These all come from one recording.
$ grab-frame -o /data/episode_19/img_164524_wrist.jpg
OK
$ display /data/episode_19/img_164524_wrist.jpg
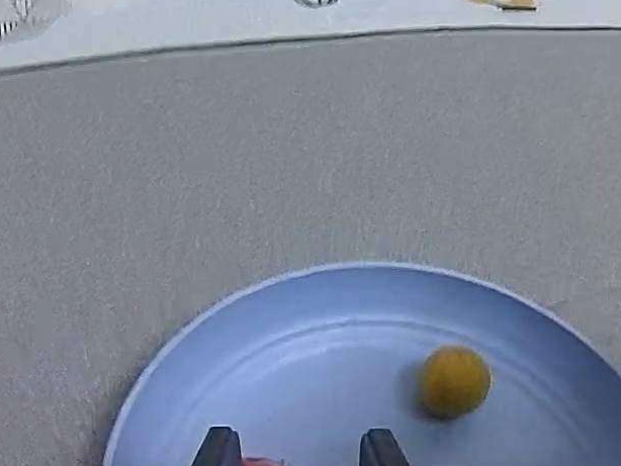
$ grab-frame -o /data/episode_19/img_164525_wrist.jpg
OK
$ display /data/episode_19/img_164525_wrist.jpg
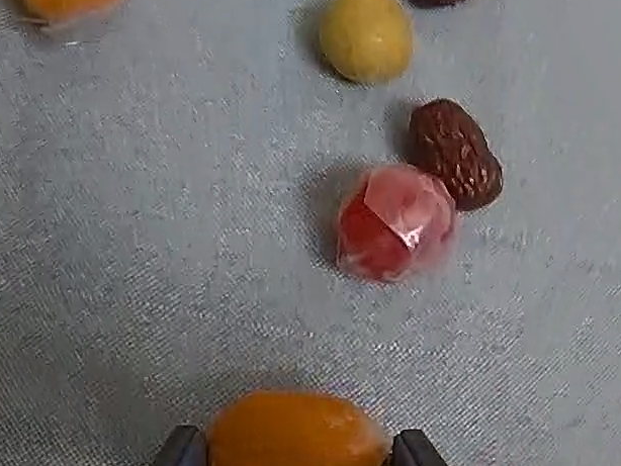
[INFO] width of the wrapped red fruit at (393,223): 2.8 cm
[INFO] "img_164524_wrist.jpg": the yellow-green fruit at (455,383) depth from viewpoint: 26.8 cm
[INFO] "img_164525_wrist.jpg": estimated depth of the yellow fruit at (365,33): 20.8 cm
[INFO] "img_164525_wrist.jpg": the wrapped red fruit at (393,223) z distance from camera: 18.7 cm
